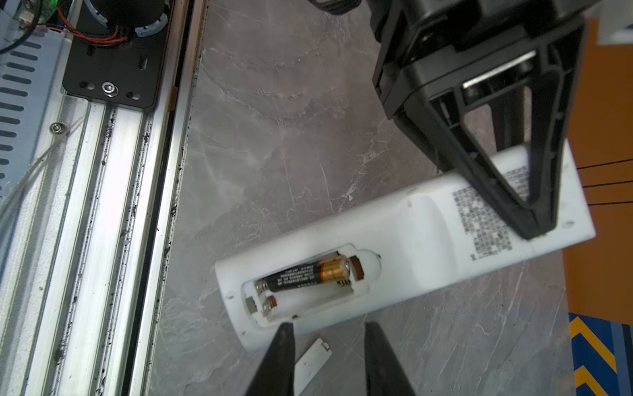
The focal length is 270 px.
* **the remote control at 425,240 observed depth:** 4.9 inches
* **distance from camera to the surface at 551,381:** 18.7 inches
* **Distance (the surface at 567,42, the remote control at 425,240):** 3.6 inches
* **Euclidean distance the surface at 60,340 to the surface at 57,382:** 1.1 inches
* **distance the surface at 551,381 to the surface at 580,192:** 22.2 inches
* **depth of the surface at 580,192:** 4.5 inches
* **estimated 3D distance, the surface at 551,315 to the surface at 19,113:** 31.1 inches
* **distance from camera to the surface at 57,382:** 9.5 inches
